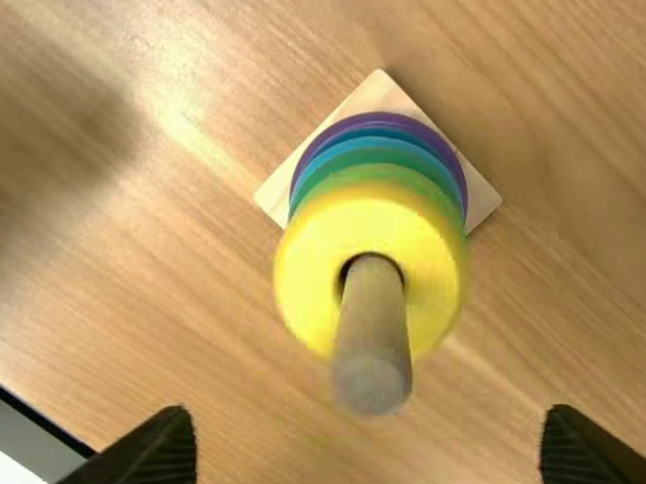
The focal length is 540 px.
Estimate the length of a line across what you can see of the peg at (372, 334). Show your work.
Real size ≈ 1.4 cm
Endpoints: (335, 337), (407, 332)
Apparent size = √((407 − 335)² + (337 − 332)²) = 72 px
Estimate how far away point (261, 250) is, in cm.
27.5
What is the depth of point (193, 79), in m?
0.254
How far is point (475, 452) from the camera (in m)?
0.304
